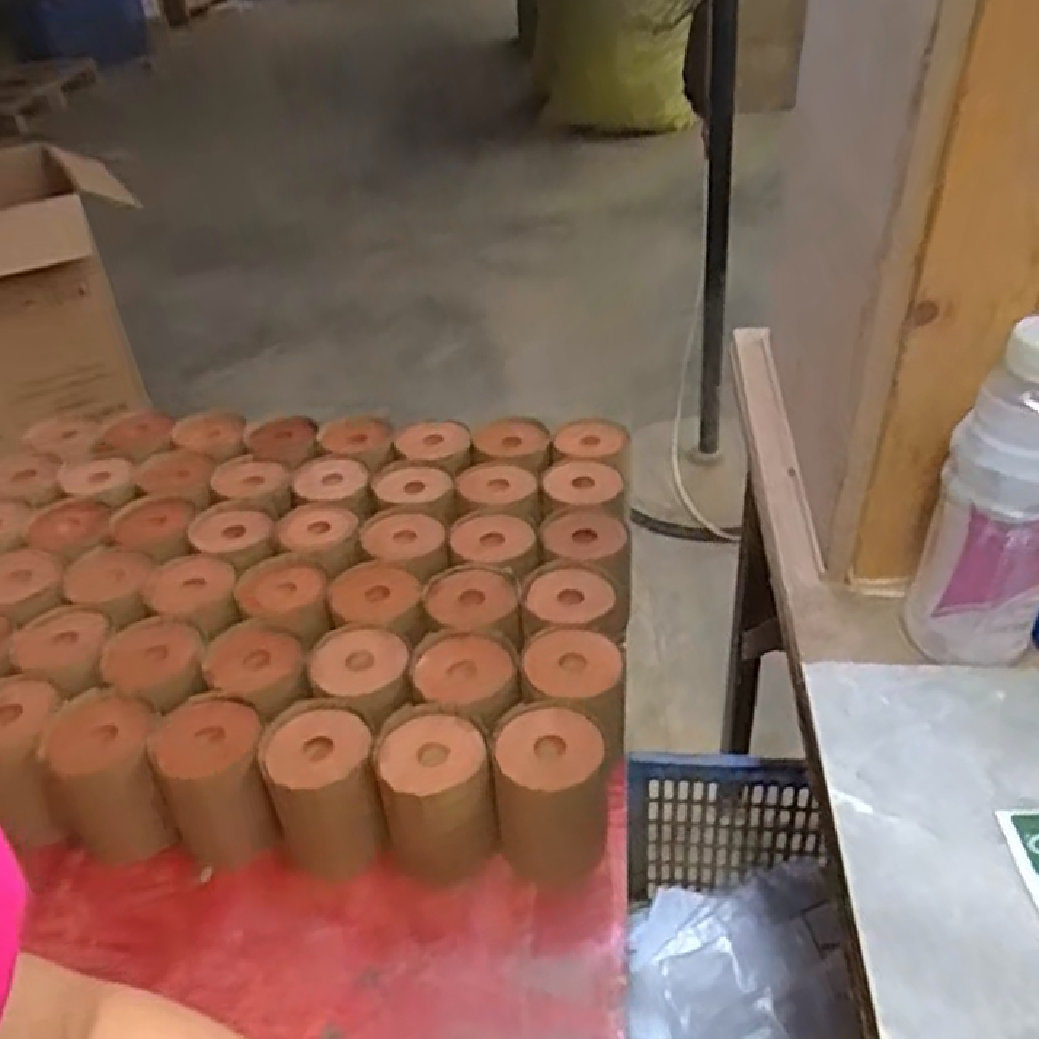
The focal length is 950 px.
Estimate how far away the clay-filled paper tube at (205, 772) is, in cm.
74.3
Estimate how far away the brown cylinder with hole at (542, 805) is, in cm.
72.5
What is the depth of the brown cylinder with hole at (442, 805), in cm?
72.2
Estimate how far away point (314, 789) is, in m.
0.696
